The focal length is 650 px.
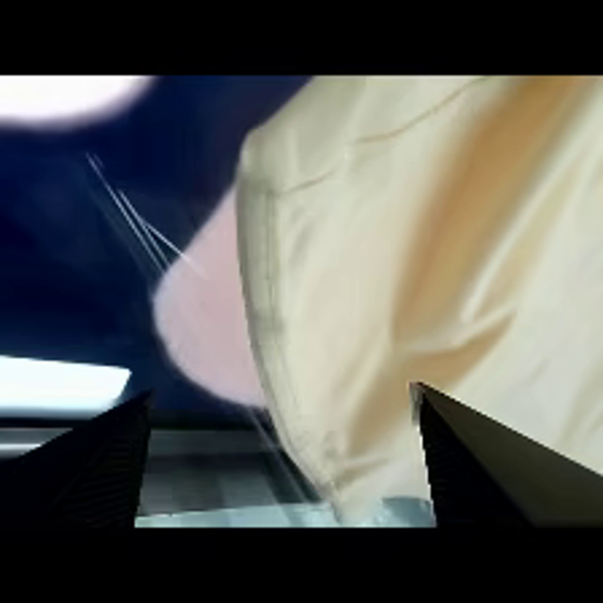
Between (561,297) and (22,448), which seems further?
(561,297)

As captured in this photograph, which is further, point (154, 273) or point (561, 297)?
point (561, 297)

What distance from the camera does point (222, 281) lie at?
0.611 ft

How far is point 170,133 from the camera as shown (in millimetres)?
152

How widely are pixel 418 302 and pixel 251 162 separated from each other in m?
0.097

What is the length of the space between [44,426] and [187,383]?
4.4cm

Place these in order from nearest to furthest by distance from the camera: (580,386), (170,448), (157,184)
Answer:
1. (157,184)
2. (170,448)
3. (580,386)

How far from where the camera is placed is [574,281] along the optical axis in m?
0.276

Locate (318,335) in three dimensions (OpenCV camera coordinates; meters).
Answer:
(0.013, 0.008, 0.221)

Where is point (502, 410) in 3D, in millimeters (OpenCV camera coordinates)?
(109, 49, 319)

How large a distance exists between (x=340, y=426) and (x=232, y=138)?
0.461 ft

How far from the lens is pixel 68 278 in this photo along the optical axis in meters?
0.163

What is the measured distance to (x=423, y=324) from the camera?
0.245 meters

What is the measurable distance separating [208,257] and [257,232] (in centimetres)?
1.5

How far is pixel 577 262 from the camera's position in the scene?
0.266m

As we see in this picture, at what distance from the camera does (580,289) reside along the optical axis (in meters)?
0.283

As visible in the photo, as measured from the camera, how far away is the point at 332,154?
17.7 cm

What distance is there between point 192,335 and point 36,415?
0.164 ft

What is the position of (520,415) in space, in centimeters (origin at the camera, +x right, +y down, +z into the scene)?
(12.3, 5.3, 33.2)

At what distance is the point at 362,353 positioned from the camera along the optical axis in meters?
0.238

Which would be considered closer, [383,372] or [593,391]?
[383,372]

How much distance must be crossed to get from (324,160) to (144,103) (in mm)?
53

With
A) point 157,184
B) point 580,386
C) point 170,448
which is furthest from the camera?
point 580,386
